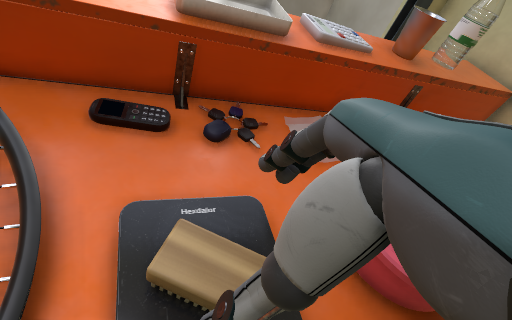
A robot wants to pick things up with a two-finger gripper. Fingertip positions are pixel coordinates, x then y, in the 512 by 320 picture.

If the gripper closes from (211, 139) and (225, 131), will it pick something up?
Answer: No

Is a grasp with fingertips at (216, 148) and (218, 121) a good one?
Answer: Yes

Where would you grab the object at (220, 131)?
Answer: [[204, 122], [232, 145]]

